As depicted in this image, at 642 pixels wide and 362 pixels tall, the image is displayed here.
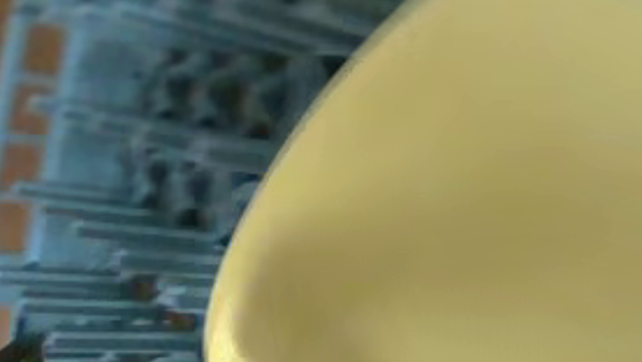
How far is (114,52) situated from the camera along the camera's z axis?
487 millimetres

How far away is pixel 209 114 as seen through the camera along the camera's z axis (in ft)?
1.377

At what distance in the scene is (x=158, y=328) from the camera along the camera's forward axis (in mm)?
437

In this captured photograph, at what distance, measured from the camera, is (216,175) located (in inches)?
16.08

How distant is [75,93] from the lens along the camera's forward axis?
0.484m

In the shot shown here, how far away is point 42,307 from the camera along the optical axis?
1.623 feet

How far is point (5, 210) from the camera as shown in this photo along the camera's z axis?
480 millimetres

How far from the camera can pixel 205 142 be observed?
1.376 ft

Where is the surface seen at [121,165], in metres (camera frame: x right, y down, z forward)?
(-0.132, -0.010, 0.492)

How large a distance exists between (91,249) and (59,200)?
0.131 feet

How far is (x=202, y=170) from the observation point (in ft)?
1.377

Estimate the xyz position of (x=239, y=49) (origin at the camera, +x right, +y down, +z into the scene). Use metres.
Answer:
(-0.044, -0.071, 0.400)

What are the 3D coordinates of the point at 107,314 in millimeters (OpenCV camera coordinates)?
(-133, 83, 470)
